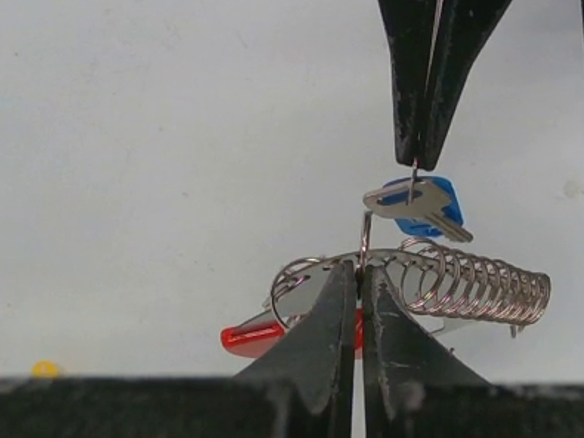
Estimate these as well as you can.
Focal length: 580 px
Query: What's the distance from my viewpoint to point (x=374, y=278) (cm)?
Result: 13.3 cm.
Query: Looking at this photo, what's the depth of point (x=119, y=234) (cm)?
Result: 50.6 cm.
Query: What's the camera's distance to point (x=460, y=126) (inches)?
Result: 17.2 in.
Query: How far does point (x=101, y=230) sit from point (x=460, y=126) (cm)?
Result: 31.3 cm.
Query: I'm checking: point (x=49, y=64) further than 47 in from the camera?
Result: No.
